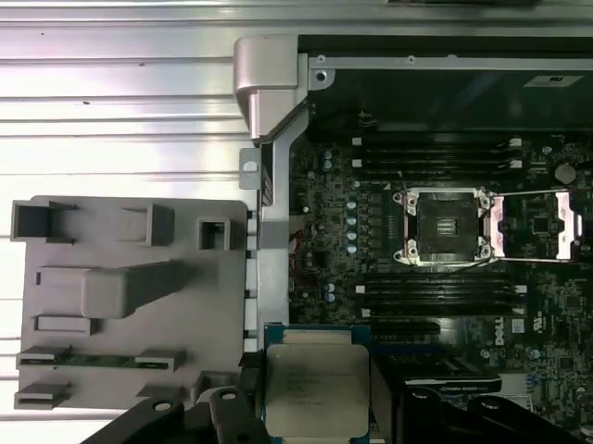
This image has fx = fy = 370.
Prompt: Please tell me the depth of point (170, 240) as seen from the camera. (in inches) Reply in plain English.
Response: The camera is separated from point (170, 240) by 14.0 in.

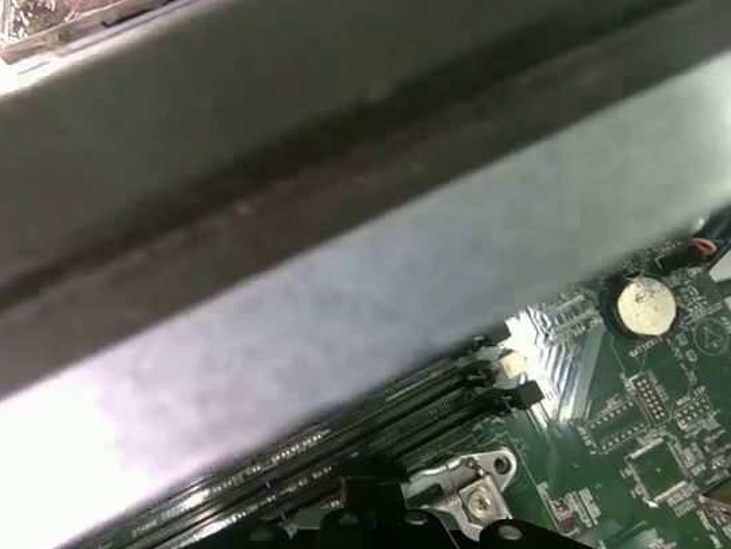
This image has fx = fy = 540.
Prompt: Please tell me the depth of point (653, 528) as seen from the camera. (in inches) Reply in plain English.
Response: The camera is separated from point (653, 528) by 6.9 in.

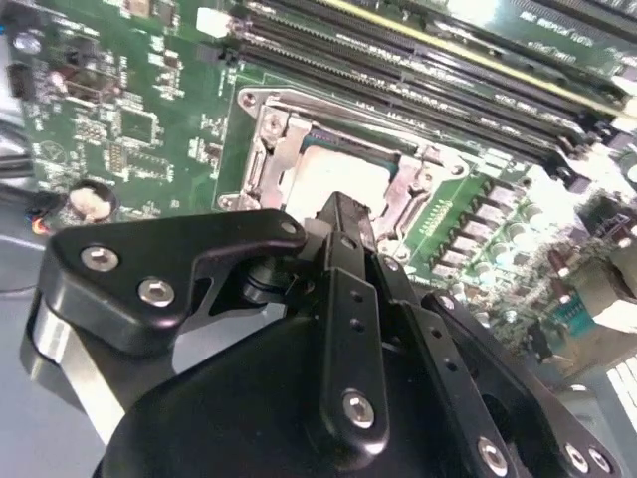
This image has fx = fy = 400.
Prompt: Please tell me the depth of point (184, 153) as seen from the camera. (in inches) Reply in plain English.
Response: The camera is separated from point (184, 153) by 7.2 in.

